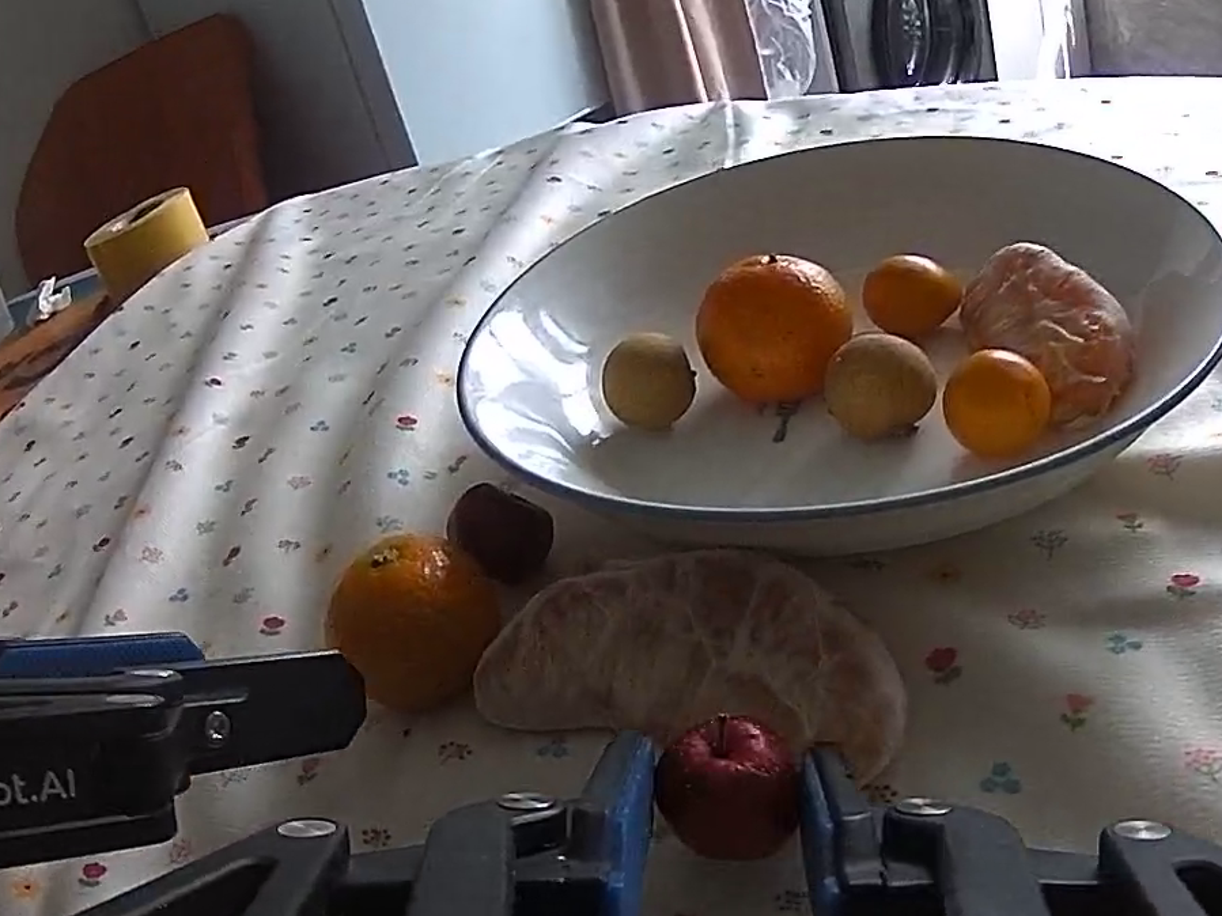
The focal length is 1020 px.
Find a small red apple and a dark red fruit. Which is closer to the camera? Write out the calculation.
Small red apple: pixel (730, 788), depth ≈ 12.6 cm
Dark red fruit: pixel (503, 530), depth ≈ 23.9 cm
Depths: 12.6 < 23.9
Closer to the camera: small red apple
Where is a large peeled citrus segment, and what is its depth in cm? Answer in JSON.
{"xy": [693, 653], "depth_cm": 19.6}
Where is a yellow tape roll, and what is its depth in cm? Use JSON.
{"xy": [146, 238], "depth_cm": 54.4}
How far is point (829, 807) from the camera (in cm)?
11.1
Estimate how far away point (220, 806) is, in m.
0.207
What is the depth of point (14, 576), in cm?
31.6
